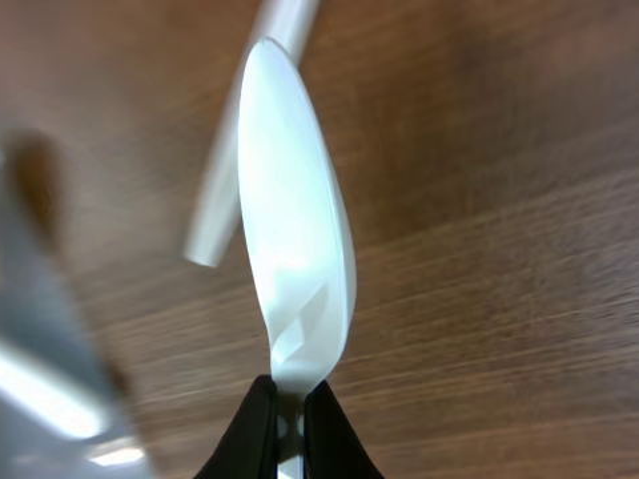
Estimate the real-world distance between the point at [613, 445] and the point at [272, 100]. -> About 14.1 cm apart.
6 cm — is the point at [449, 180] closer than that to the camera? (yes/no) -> No
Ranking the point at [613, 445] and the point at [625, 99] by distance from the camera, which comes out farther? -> It's the point at [613, 445].
